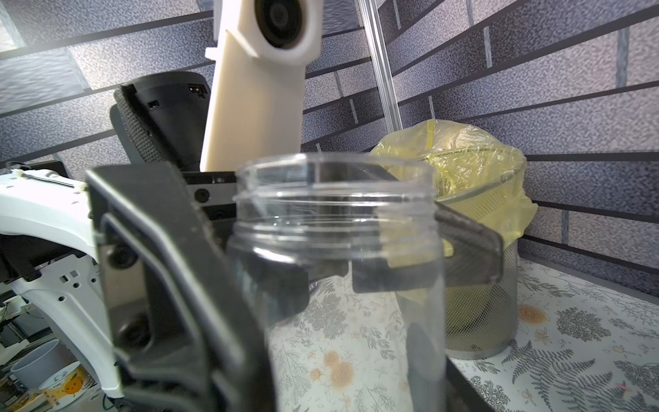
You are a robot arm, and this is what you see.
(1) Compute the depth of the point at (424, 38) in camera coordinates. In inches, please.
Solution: ~23.2 in.
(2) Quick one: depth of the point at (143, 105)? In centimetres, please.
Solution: ~15.1 cm.
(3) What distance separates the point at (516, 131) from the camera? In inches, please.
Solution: ~19.0 in.
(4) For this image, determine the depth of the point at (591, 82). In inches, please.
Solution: ~14.3 in.
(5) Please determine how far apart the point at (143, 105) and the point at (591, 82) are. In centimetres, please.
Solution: ~58.6 cm.
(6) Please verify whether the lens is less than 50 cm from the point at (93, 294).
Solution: Yes.
